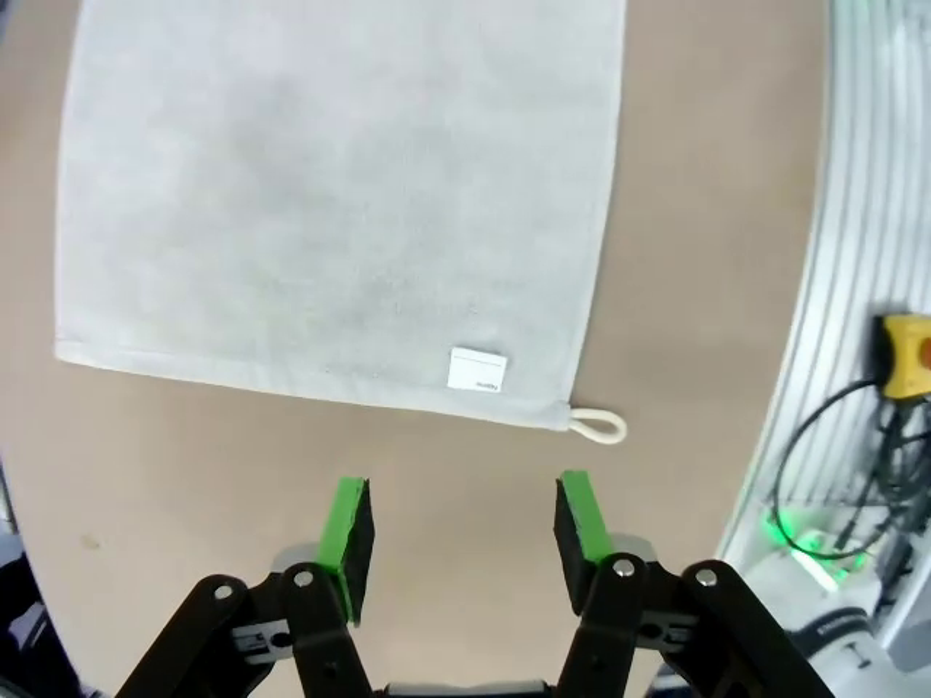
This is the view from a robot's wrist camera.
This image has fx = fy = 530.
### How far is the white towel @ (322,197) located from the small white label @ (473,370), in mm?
It comes to 130 millimetres.

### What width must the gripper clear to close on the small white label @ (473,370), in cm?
Just about 3.1 centimetres.

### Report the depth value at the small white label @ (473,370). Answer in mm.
Close to 303 millimetres.

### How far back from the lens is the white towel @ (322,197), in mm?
277 millimetres, roughly.

